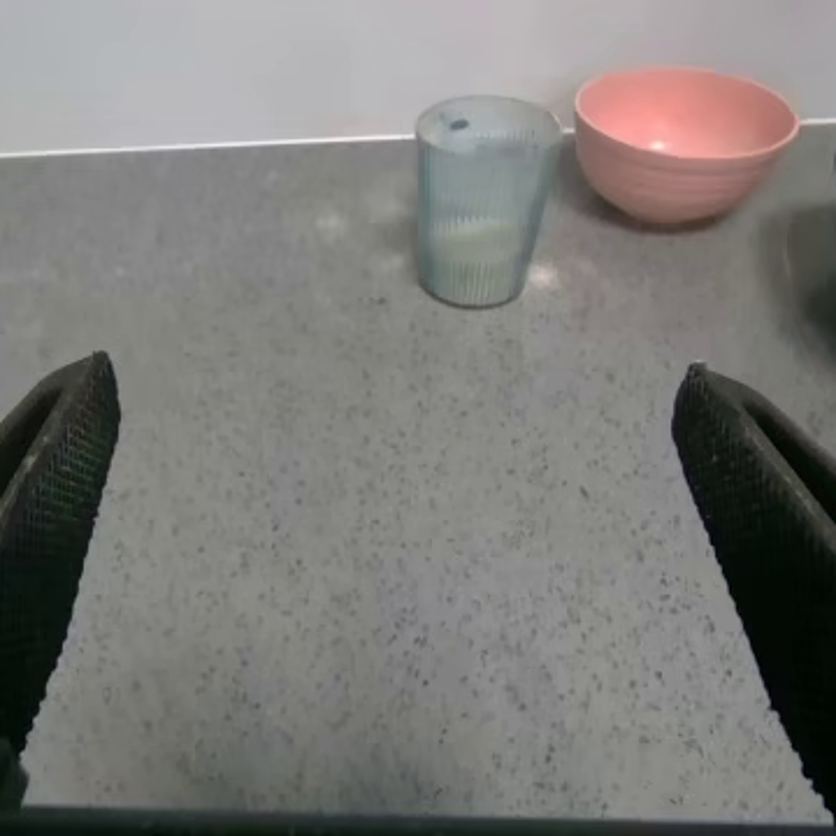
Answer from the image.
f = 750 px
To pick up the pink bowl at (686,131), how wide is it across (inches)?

Around 5.3 in, I'd say.

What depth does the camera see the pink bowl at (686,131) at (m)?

That's 0.566 m.

